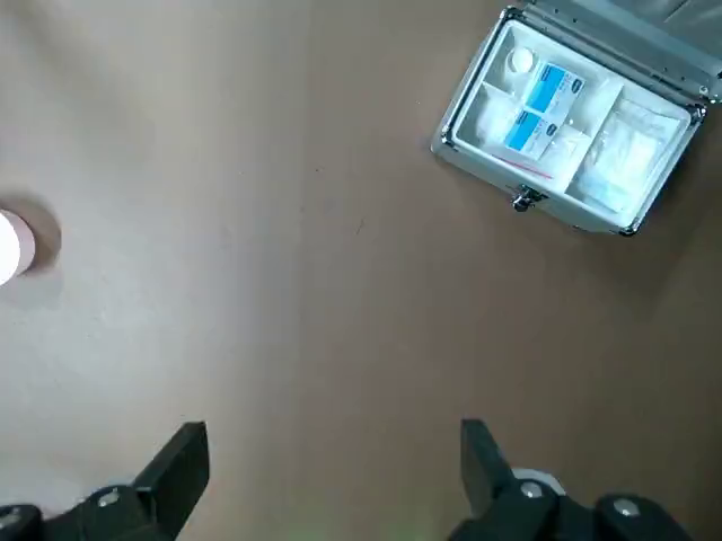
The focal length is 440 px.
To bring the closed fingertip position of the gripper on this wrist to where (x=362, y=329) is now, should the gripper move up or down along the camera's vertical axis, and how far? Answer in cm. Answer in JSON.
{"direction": "down", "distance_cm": 2.9}

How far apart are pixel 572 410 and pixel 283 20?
691 millimetres

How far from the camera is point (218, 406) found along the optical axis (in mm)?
665

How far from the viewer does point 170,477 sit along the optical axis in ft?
0.37

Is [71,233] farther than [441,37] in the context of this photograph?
Yes

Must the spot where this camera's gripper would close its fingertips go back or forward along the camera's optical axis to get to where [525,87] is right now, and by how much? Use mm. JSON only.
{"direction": "forward", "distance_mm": 333}

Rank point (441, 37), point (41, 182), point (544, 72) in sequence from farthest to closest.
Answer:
point (41, 182)
point (441, 37)
point (544, 72)

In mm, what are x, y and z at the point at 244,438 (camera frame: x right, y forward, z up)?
(-182, 672, -257)

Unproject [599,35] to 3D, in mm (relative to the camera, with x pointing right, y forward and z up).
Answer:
(259, 473, 259)

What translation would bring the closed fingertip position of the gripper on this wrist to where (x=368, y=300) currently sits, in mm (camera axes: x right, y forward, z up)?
(17, 478, 14)

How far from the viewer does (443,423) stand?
659mm

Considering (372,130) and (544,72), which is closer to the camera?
(544,72)

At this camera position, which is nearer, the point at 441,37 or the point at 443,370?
the point at 441,37

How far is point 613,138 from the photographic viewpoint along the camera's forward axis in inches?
19.76

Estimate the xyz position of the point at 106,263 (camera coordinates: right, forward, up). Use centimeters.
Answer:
(-37.5, 63.6, 1.4)

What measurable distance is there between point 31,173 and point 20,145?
39 mm

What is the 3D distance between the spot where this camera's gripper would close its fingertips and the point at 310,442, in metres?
0.56

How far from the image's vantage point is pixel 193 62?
0.59m

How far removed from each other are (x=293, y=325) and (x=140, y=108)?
37.1 cm

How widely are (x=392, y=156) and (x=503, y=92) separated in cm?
16.7

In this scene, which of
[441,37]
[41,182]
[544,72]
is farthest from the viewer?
[41,182]

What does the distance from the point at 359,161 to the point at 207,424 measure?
0.46 meters

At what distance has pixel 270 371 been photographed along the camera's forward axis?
654 mm

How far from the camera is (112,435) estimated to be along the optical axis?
2.221 feet

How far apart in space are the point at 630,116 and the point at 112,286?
28.40 inches

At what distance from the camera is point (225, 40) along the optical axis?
23.02 inches

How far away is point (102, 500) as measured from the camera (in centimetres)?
9.5
